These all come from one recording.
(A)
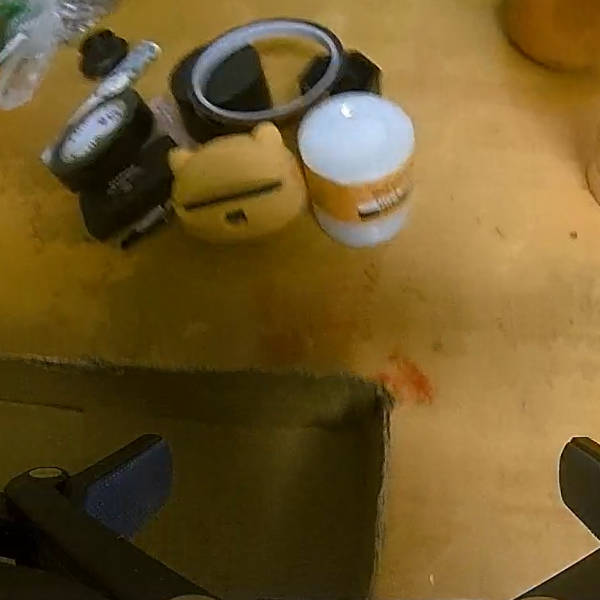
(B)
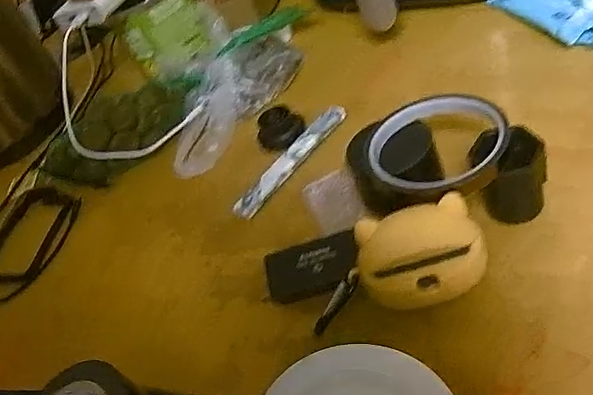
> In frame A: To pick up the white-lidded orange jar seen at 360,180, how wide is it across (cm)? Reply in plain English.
Just about 5.1 cm.
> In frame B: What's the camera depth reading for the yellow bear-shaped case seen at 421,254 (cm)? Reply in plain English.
31.7 cm or so.
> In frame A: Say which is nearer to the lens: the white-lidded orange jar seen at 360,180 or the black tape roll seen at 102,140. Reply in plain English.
That would be the white-lidded orange jar.
